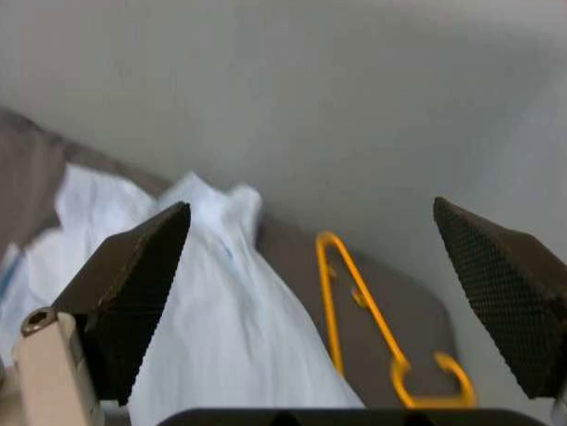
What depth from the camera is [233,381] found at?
345mm

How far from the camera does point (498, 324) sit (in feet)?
0.295

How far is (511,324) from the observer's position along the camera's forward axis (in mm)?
85

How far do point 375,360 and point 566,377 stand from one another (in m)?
0.407

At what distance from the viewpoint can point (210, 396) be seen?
13.13 inches

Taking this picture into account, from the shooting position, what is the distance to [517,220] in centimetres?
44.1

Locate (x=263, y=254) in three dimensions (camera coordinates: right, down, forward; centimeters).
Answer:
(-3.4, 5.5, 53.0)

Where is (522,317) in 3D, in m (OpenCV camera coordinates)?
(0.065, 0.021, 0.080)

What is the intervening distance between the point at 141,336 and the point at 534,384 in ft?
0.355

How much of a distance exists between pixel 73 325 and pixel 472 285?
11.7 centimetres

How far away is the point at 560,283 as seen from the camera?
0.075 metres

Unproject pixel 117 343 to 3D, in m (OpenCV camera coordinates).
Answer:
(-0.043, 0.025, 0.078)

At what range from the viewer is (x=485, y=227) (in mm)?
96

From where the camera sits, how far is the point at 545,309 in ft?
0.240

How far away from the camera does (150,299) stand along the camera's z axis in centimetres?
9.4
